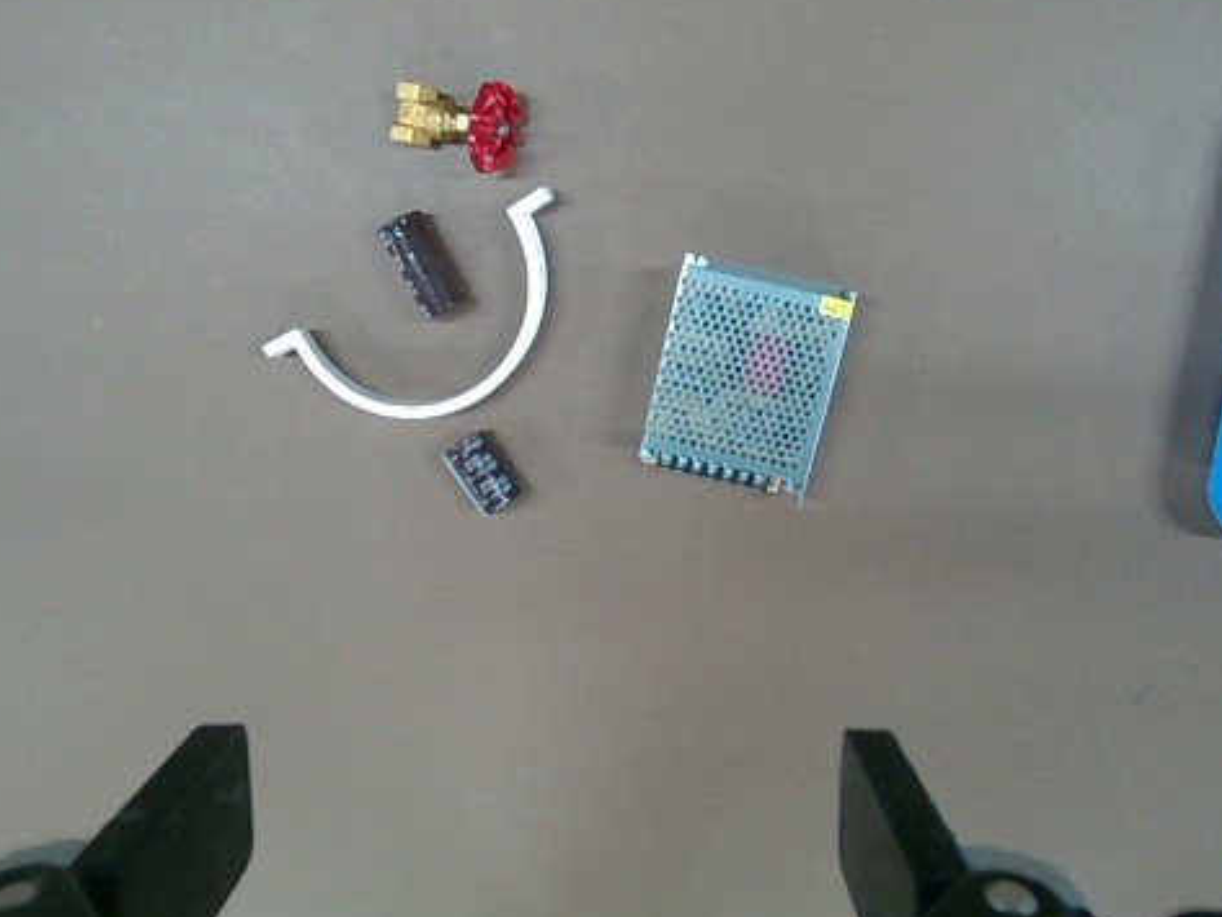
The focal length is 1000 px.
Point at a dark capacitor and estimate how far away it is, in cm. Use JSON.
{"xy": [430, 272], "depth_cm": 59.1}
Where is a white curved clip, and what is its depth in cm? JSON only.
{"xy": [298, 342], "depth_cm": 60.4}
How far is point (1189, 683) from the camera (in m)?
0.630
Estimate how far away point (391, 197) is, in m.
0.608
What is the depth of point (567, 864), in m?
0.678
